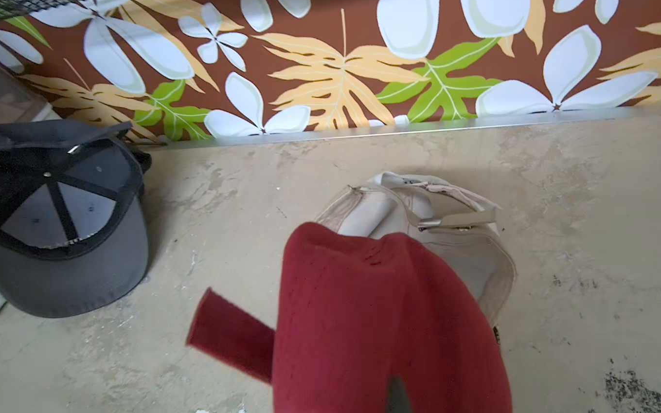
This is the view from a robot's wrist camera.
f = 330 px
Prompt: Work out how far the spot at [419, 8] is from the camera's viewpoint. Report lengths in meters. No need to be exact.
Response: about 0.41 meters

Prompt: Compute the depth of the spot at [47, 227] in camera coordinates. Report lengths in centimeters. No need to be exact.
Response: about 54 centimeters

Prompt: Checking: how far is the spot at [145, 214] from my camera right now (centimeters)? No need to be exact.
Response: about 60 centimeters

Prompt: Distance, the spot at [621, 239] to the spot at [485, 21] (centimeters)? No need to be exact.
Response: about 29 centimeters

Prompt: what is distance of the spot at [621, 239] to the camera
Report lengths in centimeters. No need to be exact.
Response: about 31 centimeters

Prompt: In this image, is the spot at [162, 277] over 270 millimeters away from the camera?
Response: yes

